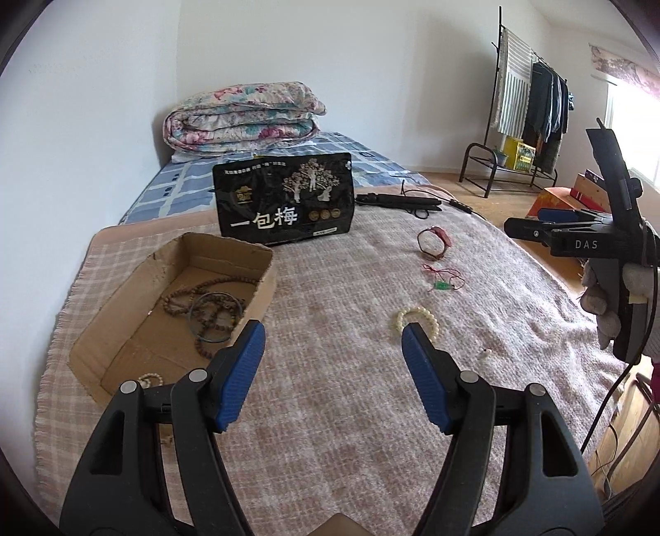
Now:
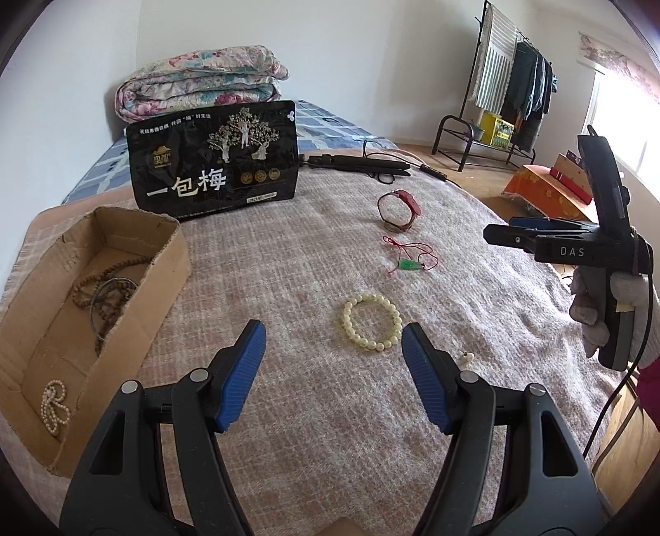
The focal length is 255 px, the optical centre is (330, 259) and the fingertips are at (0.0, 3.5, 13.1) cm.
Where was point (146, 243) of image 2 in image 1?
[234, 265]
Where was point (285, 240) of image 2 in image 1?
[348, 266]
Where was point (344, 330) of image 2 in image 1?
[398, 331]
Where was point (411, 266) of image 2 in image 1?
[444, 286]
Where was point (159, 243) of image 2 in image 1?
[252, 266]
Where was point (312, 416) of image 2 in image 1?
[379, 389]
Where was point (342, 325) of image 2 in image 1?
[396, 328]
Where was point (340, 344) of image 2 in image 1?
[396, 341]
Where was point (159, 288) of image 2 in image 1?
[261, 301]
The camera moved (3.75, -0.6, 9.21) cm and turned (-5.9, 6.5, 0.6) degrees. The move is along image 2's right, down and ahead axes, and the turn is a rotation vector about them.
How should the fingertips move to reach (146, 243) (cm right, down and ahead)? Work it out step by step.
In image 1: (234, 265)
Lens distortion: too large to triangulate
Depth: about 23.8 cm
Right of the camera: about -21.5 cm
Down from the camera: about -1.9 cm
From the fingertips = (right, down, depth) - fingertips = (-21.5, -1.9, 23.8) - (0.0, 3.5, 13.1) = (-21.5, -5.4, 10.7) cm
Between the fingers? no
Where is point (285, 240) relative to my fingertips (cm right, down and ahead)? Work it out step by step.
In image 1: (348, 266)
Lens distortion: small
Corrected for the turn = (348, 266) rotated by (5.9, -6.5, -0.6) degrees = (319, 240)
Shift in x = 319 - 285 = 34 px
Pixels from centre = 319 - 330 = -11 px
Depth = (focal length * move right - pixels from centre * move ahead) / shift = (255 * 3.75 - (-11) * 9.21) / 34 = (956.25 - (-101.31)) / 34 = 1057.56 / 34 = 31.1 cm
Right of the camera: about -5.7 cm
Down from the camera: about -2.4 cm
From the fingertips = (right, down, depth) - fingertips = (-5.7, -2.4, 31.1) - (0.0, 3.5, 13.1) = (-5.7, -5.9, 18.0) cm
Between the fingers? no
